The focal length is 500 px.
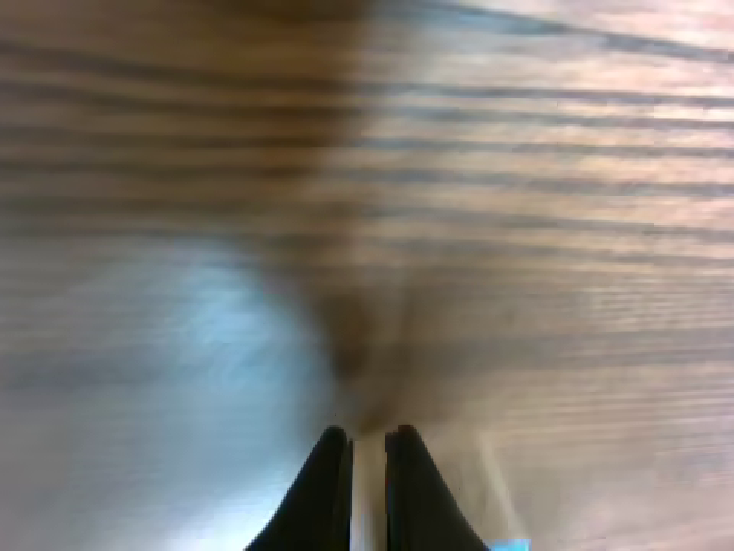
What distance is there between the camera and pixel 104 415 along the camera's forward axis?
100 mm

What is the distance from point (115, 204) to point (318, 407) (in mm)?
58

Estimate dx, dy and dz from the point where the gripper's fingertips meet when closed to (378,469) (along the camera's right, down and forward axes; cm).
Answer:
(0.4, 1.3, 2.5)

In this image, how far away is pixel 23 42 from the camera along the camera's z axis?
6.0cm

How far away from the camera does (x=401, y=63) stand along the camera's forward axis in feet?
0.225

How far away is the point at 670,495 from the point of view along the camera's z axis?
155mm

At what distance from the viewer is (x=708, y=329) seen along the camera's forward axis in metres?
0.110

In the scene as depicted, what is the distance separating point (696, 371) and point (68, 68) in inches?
5.48

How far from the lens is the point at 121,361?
0.303 feet

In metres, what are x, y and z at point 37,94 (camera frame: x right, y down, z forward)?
(-0.043, -0.024, 0.064)

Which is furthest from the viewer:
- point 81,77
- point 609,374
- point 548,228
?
point 609,374

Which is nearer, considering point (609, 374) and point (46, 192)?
point (46, 192)

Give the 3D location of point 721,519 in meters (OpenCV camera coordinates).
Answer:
(0.123, 0.085, 0.171)

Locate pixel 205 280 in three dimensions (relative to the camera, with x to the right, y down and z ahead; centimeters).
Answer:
(-2.7, 0.1, 8.4)

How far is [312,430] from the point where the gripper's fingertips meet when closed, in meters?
0.019

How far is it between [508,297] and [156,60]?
0.233 ft

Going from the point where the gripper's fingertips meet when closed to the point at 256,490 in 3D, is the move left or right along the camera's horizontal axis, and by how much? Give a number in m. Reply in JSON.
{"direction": "left", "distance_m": 0.026}

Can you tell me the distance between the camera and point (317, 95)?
6.9 centimetres

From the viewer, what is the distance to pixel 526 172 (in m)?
0.081

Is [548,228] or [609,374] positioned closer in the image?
[548,228]

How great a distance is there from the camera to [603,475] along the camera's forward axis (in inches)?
5.53

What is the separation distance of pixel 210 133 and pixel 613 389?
10.5 centimetres

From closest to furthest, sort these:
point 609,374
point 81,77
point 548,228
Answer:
point 81,77 < point 548,228 < point 609,374

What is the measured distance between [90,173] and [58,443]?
64 millimetres

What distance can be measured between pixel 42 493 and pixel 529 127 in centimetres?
12.8

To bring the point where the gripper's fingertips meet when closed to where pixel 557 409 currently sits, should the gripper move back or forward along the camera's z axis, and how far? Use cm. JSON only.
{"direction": "forward", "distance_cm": 2.4}

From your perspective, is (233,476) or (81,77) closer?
(81,77)
